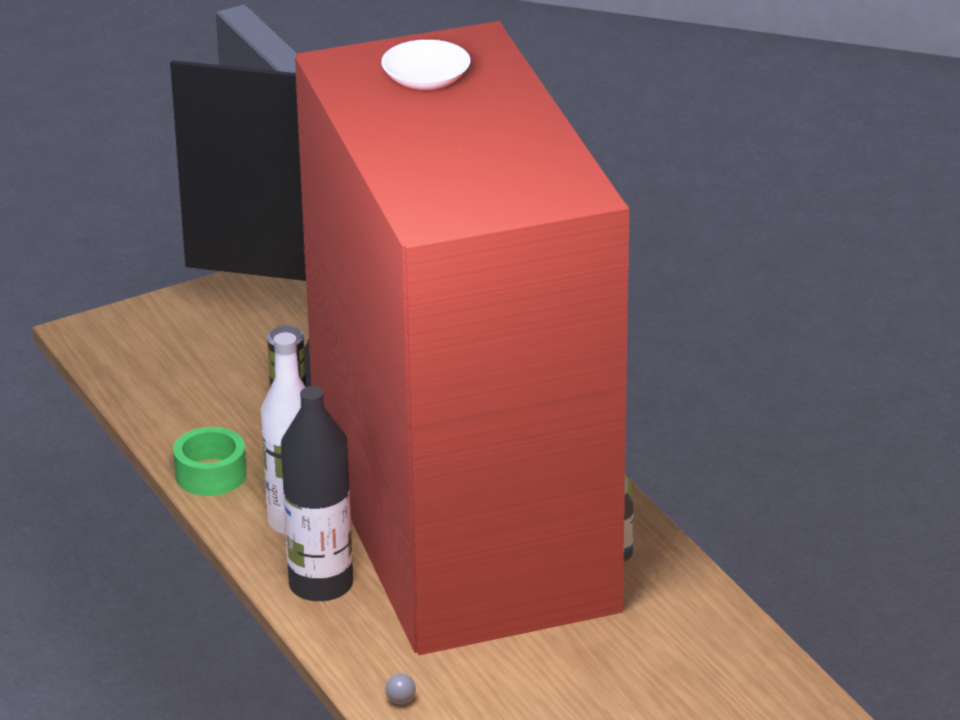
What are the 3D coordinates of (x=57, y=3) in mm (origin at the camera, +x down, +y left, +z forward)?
(-846, 1003, 7639)

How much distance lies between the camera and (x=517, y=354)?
401.7 centimetres

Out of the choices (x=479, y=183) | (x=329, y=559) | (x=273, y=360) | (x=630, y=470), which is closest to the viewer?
(x=479, y=183)

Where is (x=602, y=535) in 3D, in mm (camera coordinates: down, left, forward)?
(230, -161, 4218)

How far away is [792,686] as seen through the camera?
13.684ft

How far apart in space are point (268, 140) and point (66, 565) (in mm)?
1473

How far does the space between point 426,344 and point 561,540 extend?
0.39 meters

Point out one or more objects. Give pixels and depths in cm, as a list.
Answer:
- bottle [317, 502]: 423.7 cm

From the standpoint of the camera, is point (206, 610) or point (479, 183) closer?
point (479, 183)

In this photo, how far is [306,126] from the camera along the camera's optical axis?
14.083 ft

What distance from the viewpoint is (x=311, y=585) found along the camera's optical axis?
431.6cm

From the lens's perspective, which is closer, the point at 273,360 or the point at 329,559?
the point at 329,559

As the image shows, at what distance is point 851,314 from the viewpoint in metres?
6.48

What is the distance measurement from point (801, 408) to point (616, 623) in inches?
78.39

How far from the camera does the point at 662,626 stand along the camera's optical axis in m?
4.28

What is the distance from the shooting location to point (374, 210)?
13.103 ft

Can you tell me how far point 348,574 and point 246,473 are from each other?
0.31 m

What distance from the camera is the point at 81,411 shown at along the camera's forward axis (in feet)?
20.44
